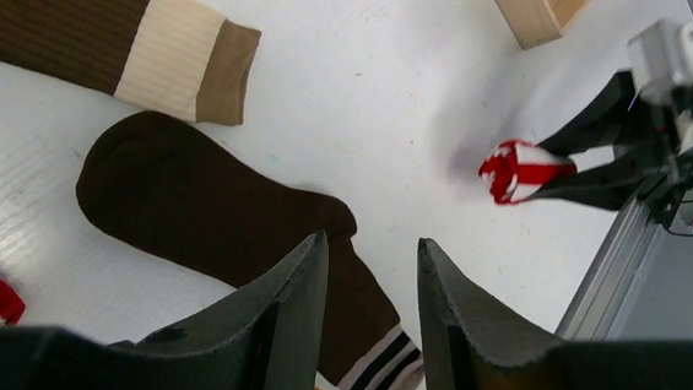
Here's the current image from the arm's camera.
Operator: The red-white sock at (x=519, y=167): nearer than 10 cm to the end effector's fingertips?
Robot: No.
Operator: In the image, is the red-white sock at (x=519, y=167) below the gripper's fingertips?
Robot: No.
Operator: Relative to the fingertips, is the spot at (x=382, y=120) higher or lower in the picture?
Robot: Higher.
